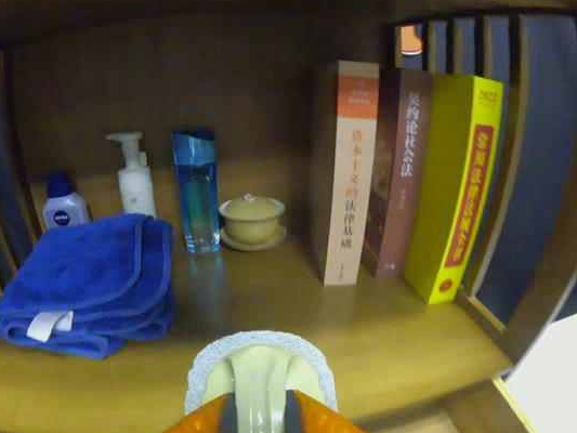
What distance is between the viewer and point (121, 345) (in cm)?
28.3

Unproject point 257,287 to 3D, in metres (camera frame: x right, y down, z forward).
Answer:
(-0.036, 0.094, 0.404)

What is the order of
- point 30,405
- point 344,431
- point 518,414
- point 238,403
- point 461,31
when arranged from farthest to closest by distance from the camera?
point 461,31, point 518,414, point 30,405, point 238,403, point 344,431

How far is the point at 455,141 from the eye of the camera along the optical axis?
0.320 m

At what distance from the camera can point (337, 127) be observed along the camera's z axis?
0.338 m

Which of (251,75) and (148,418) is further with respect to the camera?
(251,75)

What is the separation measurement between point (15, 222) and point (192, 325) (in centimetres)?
31.0

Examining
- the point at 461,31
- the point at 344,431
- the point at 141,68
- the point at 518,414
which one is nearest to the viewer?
the point at 344,431

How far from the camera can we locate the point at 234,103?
467 mm

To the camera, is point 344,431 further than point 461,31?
No

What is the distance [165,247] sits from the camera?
0.347 meters

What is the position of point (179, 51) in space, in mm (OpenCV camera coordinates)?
(-140, -262, 416)

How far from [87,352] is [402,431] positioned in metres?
0.354

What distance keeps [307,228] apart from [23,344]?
0.423m

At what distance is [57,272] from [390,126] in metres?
0.384

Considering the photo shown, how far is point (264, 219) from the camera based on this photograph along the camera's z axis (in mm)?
452

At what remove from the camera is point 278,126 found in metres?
0.497

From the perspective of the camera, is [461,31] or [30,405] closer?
[30,405]

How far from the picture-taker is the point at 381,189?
1.307 feet

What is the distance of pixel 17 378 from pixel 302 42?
1.888ft

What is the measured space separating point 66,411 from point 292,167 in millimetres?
457

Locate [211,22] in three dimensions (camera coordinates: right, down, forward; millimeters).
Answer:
(-96, -310, 409)

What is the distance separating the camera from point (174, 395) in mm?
242
